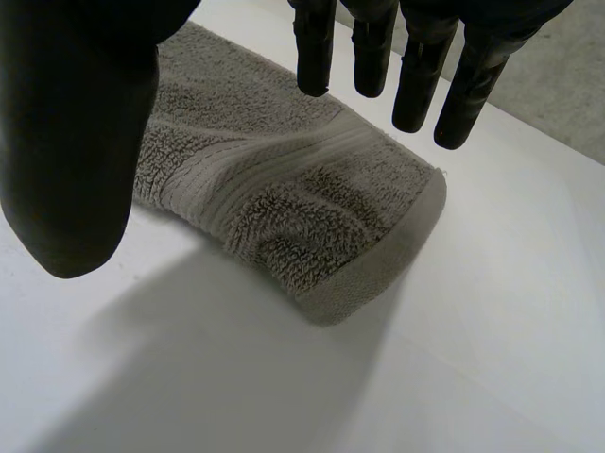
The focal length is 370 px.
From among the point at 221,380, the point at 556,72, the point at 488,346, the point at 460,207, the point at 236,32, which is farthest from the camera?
the point at 556,72

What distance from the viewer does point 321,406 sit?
142 millimetres

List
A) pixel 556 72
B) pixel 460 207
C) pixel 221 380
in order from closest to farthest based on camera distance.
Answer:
pixel 221 380
pixel 460 207
pixel 556 72

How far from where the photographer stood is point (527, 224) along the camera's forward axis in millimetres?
301

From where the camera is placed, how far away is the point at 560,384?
7.59 inches

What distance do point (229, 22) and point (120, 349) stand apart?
1.304 ft

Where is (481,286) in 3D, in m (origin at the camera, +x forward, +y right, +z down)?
(0.220, 0.109, 0.038)

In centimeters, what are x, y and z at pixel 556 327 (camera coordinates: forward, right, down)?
(22.1, 15.4, 6.3)

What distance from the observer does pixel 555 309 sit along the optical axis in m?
0.23

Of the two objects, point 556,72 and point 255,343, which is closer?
point 255,343

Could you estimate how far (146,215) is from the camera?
17.8 cm

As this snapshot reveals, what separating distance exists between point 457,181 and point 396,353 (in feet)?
0.62

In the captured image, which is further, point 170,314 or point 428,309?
point 428,309

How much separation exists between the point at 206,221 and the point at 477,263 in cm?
17.0

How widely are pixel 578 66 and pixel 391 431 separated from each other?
0.60m

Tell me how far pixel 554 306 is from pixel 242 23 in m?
0.42

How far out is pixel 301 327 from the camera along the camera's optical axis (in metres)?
0.16

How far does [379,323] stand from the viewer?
0.18 meters

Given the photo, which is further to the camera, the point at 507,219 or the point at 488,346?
the point at 507,219

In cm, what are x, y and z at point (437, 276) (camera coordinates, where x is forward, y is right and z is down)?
(21.2, 7.9, 3.1)

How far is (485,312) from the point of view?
0.678 ft

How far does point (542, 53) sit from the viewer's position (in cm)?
53.2
